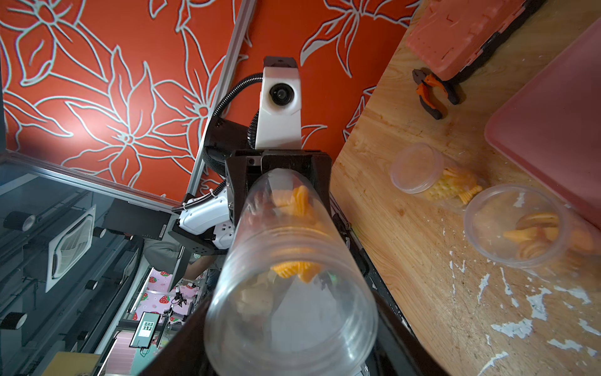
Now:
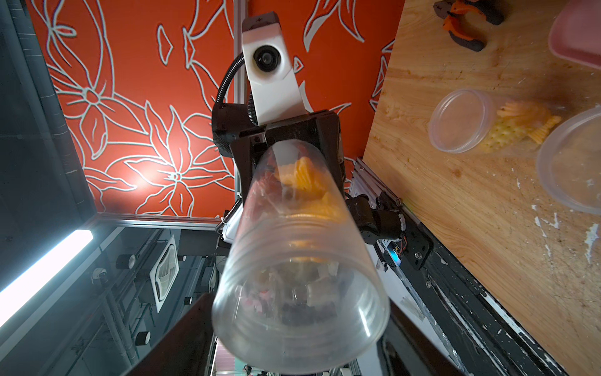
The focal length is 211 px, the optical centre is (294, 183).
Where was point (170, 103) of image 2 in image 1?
[145, 60]
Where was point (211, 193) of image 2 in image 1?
[163, 168]
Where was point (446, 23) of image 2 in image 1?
[419, 89]
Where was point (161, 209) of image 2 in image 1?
[96, 169]
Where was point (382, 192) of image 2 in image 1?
[336, 214]
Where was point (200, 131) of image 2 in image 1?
[171, 100]
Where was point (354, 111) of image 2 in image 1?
[328, 135]
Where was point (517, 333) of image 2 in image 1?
hidden
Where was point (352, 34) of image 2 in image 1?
[343, 67]
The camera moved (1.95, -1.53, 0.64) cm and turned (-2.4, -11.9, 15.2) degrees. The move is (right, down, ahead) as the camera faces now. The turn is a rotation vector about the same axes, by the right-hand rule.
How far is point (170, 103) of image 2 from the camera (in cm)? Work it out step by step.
In image 1: (145, 60)
Lens distortion: small, but non-square pixels can throw off triangulation
Depth by eye ≈ 63.4 cm
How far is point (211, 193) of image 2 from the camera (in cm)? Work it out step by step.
In image 1: (163, 168)
Lens distortion: small
Without the rotation = (163, 168) rotated by (2.4, 11.9, -15.2) degrees = (216, 187)
Shift in y = 187 − 193 = -6 px, too small to triangulate
Depth by eye ≈ 77.2 cm
